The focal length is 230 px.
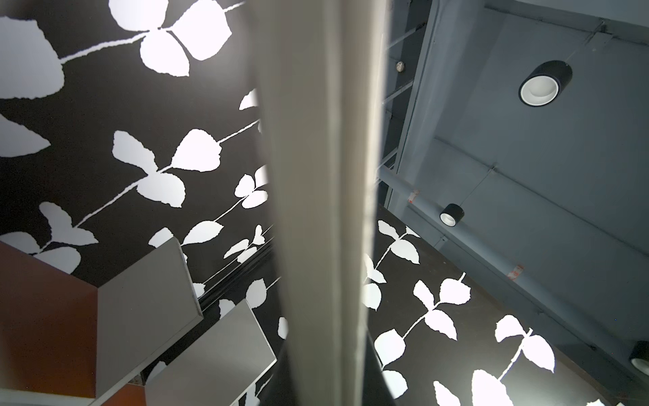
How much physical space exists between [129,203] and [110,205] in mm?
30

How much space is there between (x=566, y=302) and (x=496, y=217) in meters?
0.93

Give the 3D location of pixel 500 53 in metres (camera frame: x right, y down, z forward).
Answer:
(1.495, -1.102, 1.870)

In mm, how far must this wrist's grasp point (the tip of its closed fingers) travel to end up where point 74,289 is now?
363

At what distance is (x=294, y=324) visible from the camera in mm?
62

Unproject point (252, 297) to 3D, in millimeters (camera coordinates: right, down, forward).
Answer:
(-232, 328, 794)

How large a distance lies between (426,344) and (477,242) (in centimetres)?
191.6

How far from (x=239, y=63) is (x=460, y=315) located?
0.86 m

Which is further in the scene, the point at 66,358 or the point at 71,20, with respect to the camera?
the point at 71,20

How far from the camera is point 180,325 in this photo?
0.26 meters

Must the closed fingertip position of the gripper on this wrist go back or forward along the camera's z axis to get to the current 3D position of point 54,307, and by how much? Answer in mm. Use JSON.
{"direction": "forward", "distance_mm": 152}

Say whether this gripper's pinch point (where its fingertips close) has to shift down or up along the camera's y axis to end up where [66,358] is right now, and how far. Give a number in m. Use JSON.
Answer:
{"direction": "down", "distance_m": 0.100}

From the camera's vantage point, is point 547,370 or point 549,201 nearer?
point 547,370

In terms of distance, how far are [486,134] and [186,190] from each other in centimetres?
271.0

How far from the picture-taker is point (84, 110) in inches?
13.44

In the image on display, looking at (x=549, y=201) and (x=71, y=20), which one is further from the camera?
(x=549, y=201)

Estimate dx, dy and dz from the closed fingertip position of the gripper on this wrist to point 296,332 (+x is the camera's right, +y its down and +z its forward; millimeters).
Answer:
(-6, -16, -33)

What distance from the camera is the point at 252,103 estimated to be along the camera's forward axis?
511 mm

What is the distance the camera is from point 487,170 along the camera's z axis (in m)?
2.44

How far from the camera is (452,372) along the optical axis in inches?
24.21

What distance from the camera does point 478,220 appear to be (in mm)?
2840

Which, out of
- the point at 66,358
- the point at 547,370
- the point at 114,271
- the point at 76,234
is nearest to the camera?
the point at 66,358

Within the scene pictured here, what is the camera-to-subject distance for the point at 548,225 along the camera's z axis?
7.489 ft

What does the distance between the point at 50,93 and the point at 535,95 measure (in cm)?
177.9

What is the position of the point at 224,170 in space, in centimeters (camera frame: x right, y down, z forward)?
(-23.4, -6.1, 56.3)

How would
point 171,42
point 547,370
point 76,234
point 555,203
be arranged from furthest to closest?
point 555,203, point 547,370, point 76,234, point 171,42

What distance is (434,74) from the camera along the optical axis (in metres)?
1.97
